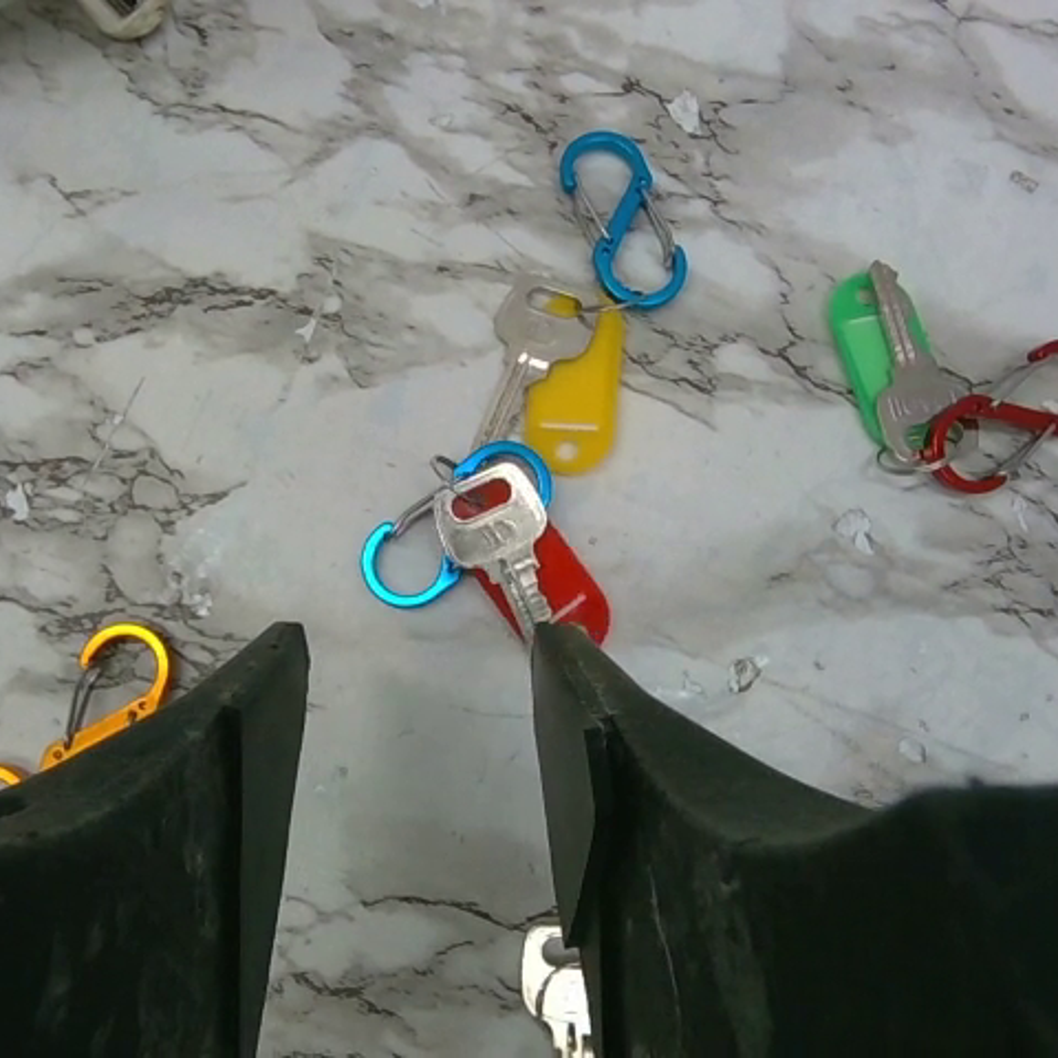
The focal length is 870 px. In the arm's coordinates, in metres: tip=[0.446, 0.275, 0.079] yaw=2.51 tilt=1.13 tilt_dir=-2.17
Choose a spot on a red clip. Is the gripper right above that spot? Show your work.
Red clip: at (1043, 424)
Where the gripper would land: (439, 672)
Gap right in the picture ≈ 0.148 m
Gap up in the picture ≈ 0.057 m
Picture right, in the arm's axes = (cos(yaw), sin(yaw)) = (cos(2.51), sin(2.51)) = (-0.807, 0.590)
Picture up, in the arm's axes = (-sin(yaw), cos(yaw)) = (-0.590, -0.807)
Move = gap right × picture right + gap up × picture up = 0.148 × (-0.807, 0.590) + 0.057 × (-0.590, -0.807) = (-0.153, 0.041) m
Target = tip + move = (0.446, 0.275) + (-0.153, 0.041) = (0.293, 0.316) m
Length of the move = √((-0.153)² + 0.041²) = 0.158 m
Lined up (within 0.02 m)? 0.158 ≥ 0.02, so no
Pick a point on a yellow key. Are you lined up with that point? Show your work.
Yellow key: at (569, 424)
Where the gripper would land: (439, 672)
Gap right in the picture ≈ 0.033 m
Gap up in the picture ≈ 0.060 m
Picture right, in the arm's axes = (cos(yaw), sin(yaw)) = (cos(2.51), sin(2.51)) = (-0.807, 0.590)
Picture up, in the arm's axes = (-sin(yaw), cos(yaw)) = (-0.590, -0.807)
Move = gap right × picture right + gap up × picture up = 0.033 × (-0.807, 0.590) + 0.060 × (-0.590, -0.807) = (-0.062, -0.029) m
Target = tip + move = (0.446, 0.275) + (-0.062, -0.029) = (0.384, 0.246) m
Length of the move = √((-0.062)² + (-0.029)²) = 0.068 m
Lined up (within 0.02 m)? 0.068 ≥ 0.02, so no
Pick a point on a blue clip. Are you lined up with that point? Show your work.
Blue clip: at (609, 236)
Where the gripper would land: (439, 672)
Gap right in the picture ≈ 0.044 m
Gap up in the picture ≈ 0.109 m
Picture right, in the arm's axes = (cos(yaw), sin(yaw)) = (cos(2.51), sin(2.51)) = (-0.807, 0.590)
Picture up, in the arm's axes = (-sin(yaw), cos(yaw)) = (-0.590, -0.807)
Move = gap right × picture right + gap up × picture up = 0.044 × (-0.807, 0.590) + 0.109 × (-0.590, -0.807) = (-0.100, -0.062) m
Target = tip + move = (0.446, 0.275) + (-0.100, -0.062) = (0.346, 0.213) m
Length of the move = √((-0.100)² + (-0.062)²) = 0.118 m
Lined up (within 0.02 m)? 0.118 ≥ 0.02, so no
